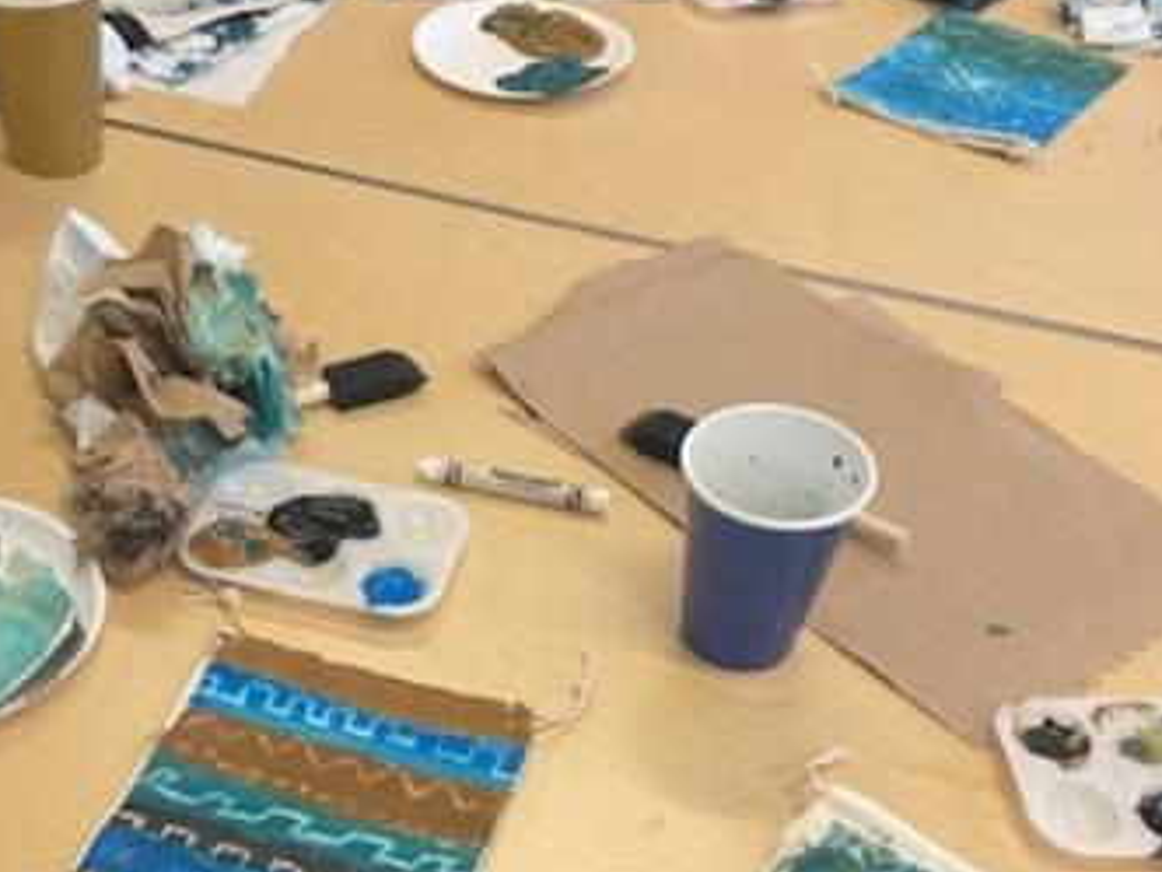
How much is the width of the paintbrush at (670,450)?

approx. 2.7 cm

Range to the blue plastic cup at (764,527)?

approx. 115.4 cm

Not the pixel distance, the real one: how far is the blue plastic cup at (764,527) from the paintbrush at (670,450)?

approx. 18.1 cm

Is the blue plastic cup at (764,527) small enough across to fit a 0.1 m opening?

yes

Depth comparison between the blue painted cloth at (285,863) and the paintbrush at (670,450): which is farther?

the paintbrush

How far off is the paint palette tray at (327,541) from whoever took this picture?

approx. 126.7 cm

